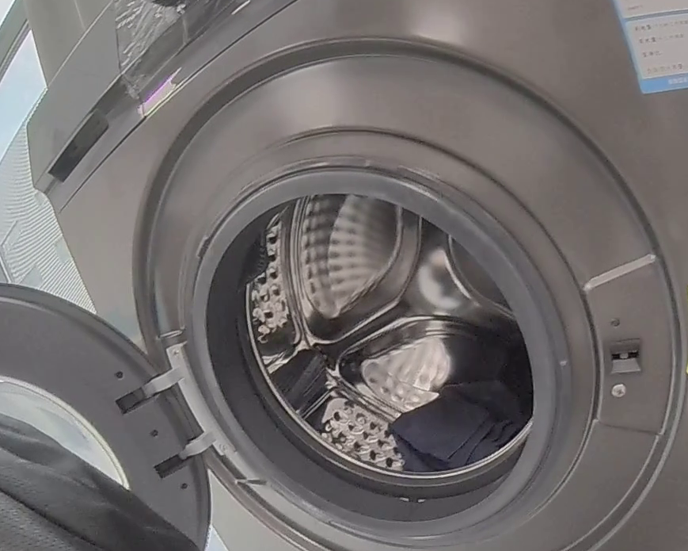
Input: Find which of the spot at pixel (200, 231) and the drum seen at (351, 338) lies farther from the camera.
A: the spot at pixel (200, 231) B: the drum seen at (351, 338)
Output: B: the drum seen at (351, 338)
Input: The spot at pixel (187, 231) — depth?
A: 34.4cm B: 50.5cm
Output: A: 34.4cm
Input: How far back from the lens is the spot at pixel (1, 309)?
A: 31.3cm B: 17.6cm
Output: A: 31.3cm
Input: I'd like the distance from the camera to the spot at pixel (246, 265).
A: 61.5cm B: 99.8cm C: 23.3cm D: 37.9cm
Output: D: 37.9cm
